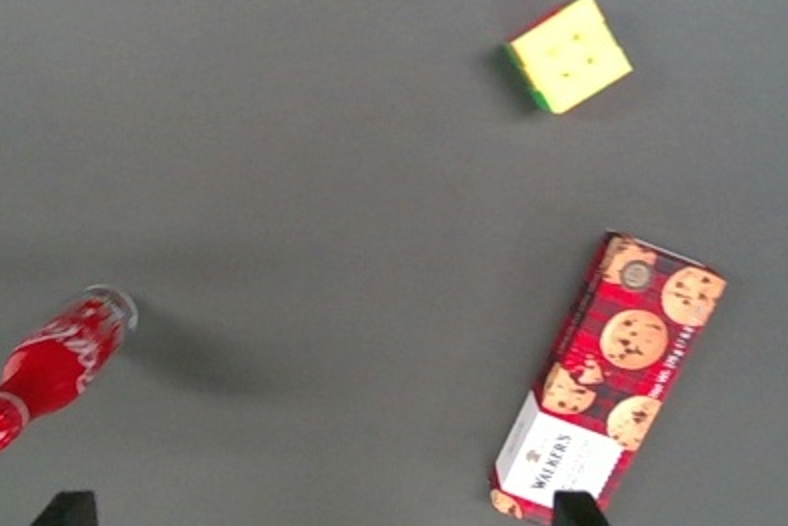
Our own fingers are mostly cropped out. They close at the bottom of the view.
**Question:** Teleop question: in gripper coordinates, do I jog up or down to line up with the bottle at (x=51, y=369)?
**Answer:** down

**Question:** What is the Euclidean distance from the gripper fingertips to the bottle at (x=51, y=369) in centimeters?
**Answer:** 39.6

